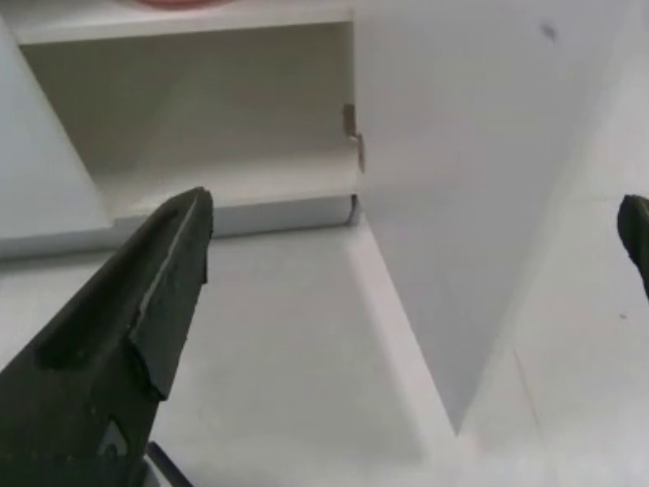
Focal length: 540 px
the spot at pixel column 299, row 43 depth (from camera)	1.032 metres
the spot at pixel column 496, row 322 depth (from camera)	0.423 metres
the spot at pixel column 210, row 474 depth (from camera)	0.706 metres
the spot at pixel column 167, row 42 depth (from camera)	1.050 metres
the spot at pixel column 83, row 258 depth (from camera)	0.927 metres
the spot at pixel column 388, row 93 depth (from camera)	0.565 metres
